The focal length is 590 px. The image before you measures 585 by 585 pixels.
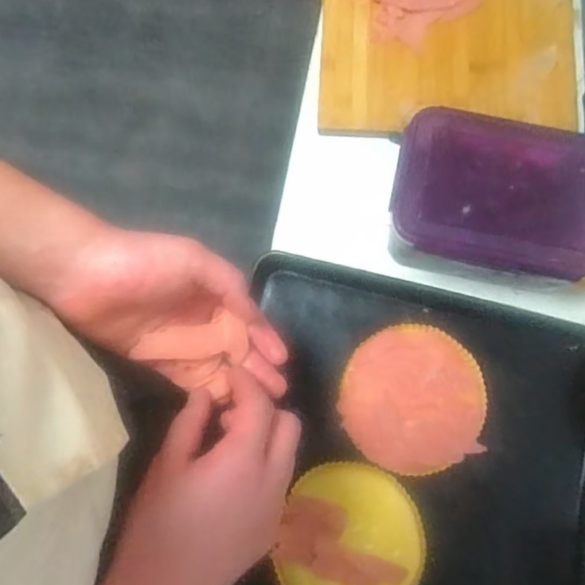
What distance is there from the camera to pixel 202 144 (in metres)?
1.68

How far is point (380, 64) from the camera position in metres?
0.69

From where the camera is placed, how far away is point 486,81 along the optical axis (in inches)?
26.66

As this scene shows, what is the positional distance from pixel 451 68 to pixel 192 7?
133.0cm

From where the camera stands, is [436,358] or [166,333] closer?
[166,333]

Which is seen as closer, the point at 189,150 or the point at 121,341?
the point at 121,341

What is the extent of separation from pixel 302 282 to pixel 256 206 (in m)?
0.99

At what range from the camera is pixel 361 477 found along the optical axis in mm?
582

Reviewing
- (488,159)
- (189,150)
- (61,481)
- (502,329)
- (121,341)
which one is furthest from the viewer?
(189,150)

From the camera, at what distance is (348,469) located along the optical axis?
1.918ft

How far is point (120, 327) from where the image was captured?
409 millimetres

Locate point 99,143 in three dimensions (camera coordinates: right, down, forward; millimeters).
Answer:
(-550, -426, 1707)

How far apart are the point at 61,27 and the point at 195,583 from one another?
183.1 centimetres

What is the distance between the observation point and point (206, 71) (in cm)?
172.2

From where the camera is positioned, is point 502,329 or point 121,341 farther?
point 502,329

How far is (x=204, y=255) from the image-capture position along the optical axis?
0.39 meters

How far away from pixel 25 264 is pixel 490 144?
0.43m

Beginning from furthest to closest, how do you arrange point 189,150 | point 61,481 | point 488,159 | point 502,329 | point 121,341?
point 189,150, point 502,329, point 488,159, point 121,341, point 61,481

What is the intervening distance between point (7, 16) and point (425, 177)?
1.74 m

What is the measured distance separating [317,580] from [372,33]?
0.62 m

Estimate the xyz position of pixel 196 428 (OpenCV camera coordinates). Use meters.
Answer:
(-0.066, 0.095, 0.409)

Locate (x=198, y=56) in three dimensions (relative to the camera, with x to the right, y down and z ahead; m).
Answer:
(-0.274, -0.689, 1.734)

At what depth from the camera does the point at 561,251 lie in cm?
52.4
